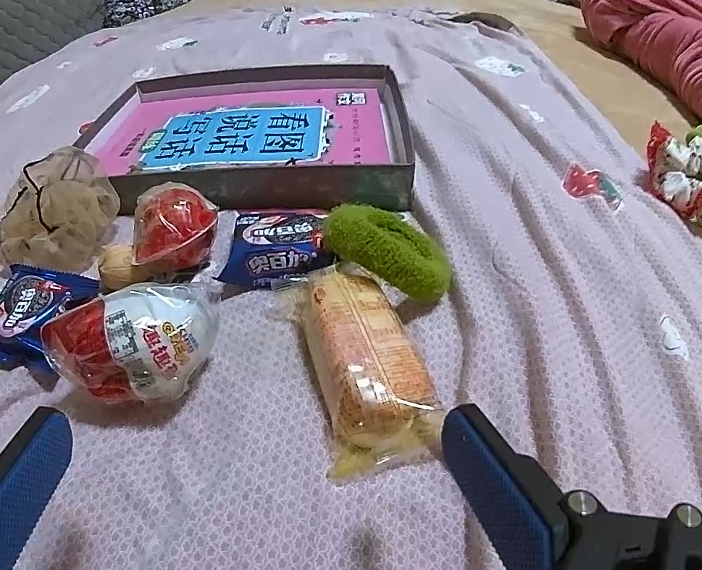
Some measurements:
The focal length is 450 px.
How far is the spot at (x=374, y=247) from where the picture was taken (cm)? 22.0 centimetres
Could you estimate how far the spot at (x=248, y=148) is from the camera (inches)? 14.8 inches
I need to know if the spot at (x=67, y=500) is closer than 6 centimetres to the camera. no
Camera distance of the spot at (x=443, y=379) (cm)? 20.1 centimetres
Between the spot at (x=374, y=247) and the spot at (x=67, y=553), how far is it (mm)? 197 millimetres
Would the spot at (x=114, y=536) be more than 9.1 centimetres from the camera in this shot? yes
